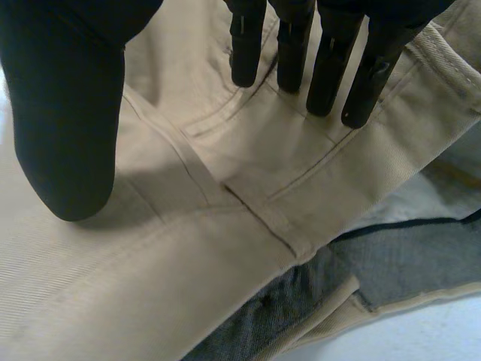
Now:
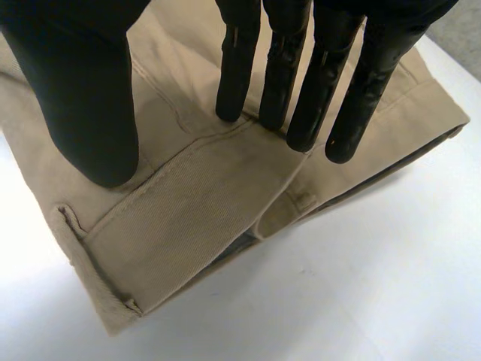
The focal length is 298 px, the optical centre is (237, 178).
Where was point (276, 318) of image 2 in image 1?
out of view
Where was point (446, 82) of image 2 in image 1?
out of view
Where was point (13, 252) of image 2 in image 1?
out of view
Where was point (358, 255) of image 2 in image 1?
out of view
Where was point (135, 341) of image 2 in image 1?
out of view
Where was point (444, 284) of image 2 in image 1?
out of view
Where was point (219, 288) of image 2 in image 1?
out of view
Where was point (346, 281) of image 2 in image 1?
out of view
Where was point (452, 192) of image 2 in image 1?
out of view
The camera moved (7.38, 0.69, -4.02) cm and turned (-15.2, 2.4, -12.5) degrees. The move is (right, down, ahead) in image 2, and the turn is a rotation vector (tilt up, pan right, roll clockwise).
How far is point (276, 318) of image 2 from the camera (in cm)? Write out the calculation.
Match in image 1: out of view, so can't triangulate
Estimated depth ≈ 26.4 cm
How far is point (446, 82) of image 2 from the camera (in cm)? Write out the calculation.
Match in image 1: out of view, so can't triangulate
Estimated depth ≈ 48.8 cm
